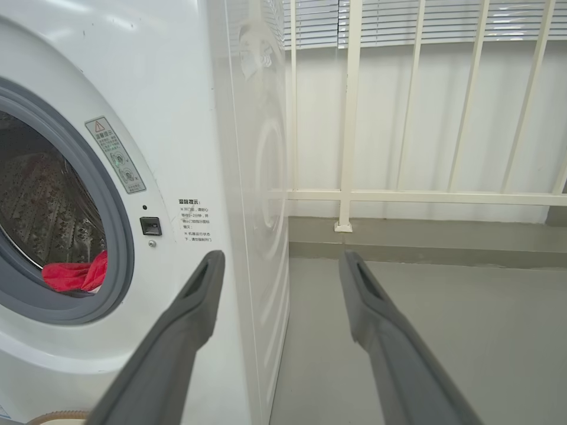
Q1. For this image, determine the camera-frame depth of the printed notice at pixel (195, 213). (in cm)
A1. 29.1 centimeters.

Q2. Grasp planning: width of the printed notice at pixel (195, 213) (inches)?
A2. 1.2 inches.

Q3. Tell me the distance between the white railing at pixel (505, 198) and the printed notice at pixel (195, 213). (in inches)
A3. 51.0 inches.

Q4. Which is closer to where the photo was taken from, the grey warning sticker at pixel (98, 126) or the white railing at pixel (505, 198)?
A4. The grey warning sticker.

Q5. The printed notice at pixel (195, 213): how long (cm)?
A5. 4.6 centimeters.

